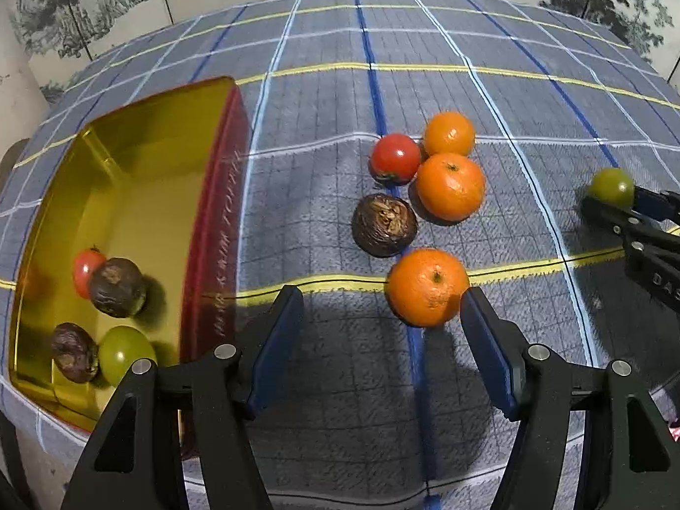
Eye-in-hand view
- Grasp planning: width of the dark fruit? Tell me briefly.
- About 3.5 cm, judging by the image.
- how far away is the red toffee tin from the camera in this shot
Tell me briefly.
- 14.4 cm from the camera.
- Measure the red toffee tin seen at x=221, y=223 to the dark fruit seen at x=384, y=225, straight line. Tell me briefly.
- Roughly 8.6 cm in a straight line.
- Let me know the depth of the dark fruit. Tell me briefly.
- The depth is 15.5 cm.
